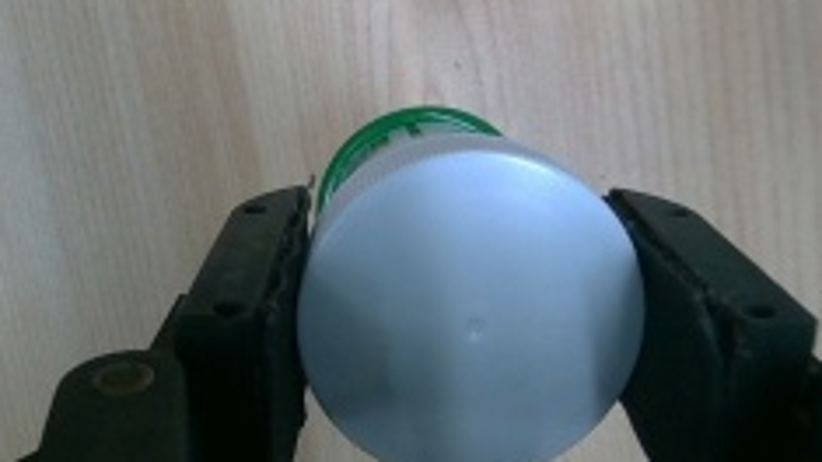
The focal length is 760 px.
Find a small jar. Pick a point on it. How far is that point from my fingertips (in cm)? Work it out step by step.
Where the fingertips would meet: pixel (450, 243), depth ≈ 11.2 cm
Small jar: pixel (466, 313), depth ≈ 8.5 cm
Forward = object depth − fingertip depth = 8.5 − 11.2 = -2.7 cm
Right of the fingertips ≈ 0.0 cm
Down from the fingertips ≈ 0.6 cm
Straight-line distance = √(forward² + right² + down²) = √((-2.7)² + 0.0² + 0.6²) = 2.8 cm
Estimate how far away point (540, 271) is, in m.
0.085
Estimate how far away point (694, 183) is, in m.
0.203
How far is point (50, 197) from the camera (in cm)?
19.0
